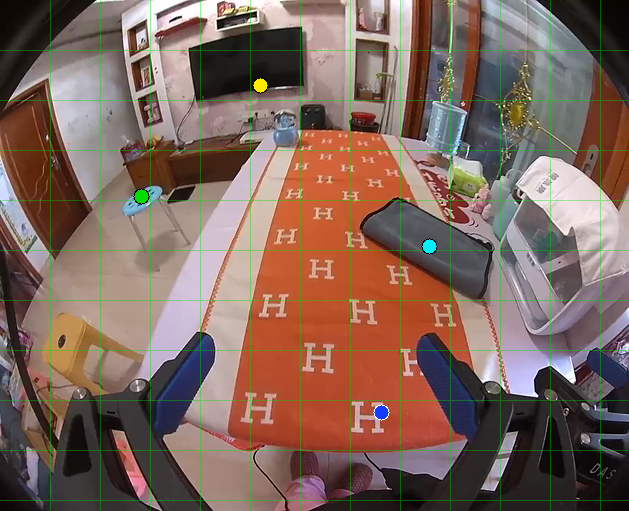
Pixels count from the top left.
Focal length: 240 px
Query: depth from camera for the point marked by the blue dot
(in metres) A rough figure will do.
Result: 0.28 metres
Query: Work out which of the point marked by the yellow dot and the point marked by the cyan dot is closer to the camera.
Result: the point marked by the cyan dot
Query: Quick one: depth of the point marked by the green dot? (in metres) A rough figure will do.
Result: 1.26 metres
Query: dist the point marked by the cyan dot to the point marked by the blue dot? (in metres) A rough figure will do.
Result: 0.35 metres
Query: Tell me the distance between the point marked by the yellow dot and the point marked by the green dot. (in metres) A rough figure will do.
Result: 1.46 metres
